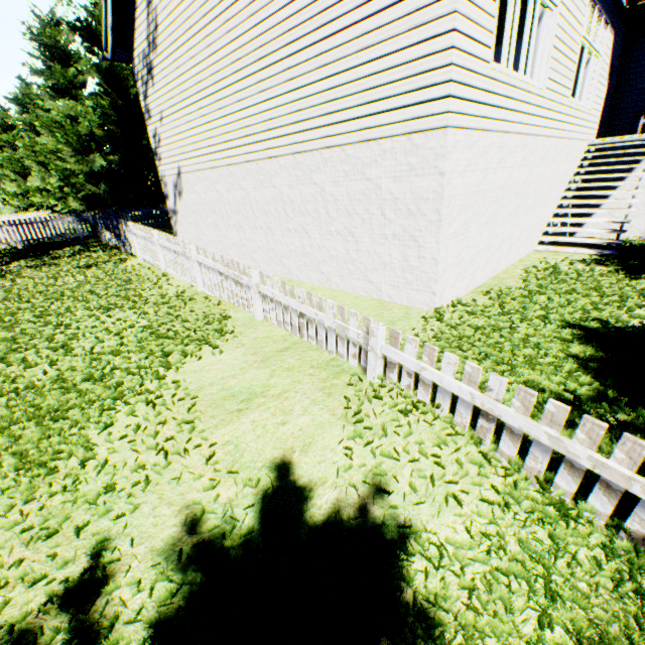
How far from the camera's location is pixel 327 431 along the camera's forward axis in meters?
3.02

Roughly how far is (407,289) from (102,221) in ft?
49.4

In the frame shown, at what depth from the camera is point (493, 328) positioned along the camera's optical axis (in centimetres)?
459

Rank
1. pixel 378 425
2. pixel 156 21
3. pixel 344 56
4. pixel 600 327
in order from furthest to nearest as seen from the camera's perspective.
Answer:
pixel 156 21, pixel 344 56, pixel 600 327, pixel 378 425

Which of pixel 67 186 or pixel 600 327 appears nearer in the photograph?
pixel 600 327

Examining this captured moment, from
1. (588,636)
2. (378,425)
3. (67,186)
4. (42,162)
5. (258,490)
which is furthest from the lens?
(42,162)

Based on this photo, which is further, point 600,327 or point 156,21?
point 156,21

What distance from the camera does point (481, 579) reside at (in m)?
2.14

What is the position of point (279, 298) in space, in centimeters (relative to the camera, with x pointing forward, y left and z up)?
(477, 63, 35)

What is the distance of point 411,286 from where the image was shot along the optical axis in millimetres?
5445

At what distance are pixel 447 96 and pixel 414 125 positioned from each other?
1.73ft

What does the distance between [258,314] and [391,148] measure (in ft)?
11.0

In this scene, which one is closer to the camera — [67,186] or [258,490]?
[258,490]

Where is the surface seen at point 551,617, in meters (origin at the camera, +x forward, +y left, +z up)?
(1.92, -1.37, -1.76)

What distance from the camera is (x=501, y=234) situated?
6664 mm

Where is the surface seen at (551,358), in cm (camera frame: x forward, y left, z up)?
(373, -265, -41)

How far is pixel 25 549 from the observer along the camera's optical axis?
7.53 feet

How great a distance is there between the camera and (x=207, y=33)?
22.8 ft

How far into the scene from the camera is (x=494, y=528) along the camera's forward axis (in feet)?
7.91

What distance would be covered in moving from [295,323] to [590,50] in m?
10.7

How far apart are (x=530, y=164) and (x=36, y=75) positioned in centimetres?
3024

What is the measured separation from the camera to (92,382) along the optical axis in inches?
154

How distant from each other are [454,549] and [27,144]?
41.6 metres
